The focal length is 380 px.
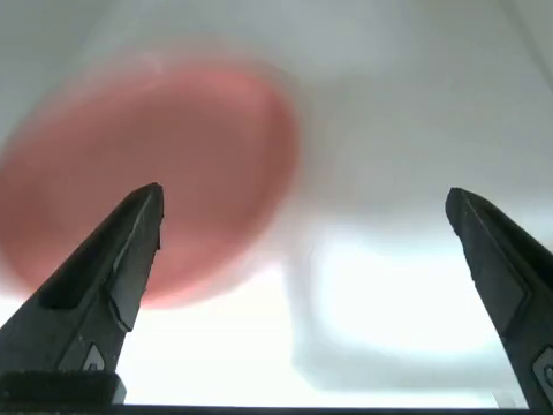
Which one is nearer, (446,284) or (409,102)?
(446,284)

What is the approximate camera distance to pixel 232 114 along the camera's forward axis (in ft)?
0.803

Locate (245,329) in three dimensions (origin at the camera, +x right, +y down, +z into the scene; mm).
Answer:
(-14, 57, 176)

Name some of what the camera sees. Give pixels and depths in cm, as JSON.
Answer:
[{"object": "red plate", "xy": [143, 161], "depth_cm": 24.0}]

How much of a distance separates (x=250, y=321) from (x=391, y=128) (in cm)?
13.7

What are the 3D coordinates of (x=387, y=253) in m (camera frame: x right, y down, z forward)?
(0.054, 0.022, 0.184)

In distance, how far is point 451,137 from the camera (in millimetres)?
213

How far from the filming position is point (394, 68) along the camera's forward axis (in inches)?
9.85

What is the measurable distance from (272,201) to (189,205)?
0.048 meters

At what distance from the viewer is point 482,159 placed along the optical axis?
0.661ft

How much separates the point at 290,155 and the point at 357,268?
0.078m

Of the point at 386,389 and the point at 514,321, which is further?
the point at 386,389

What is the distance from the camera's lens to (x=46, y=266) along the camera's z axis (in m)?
0.215

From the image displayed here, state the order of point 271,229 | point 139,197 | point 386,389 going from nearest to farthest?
point 139,197, point 386,389, point 271,229

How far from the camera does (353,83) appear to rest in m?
0.251

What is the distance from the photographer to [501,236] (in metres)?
0.096

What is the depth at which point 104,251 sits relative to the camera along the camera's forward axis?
0.295 feet

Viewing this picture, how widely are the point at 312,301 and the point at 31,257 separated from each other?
0.166 metres
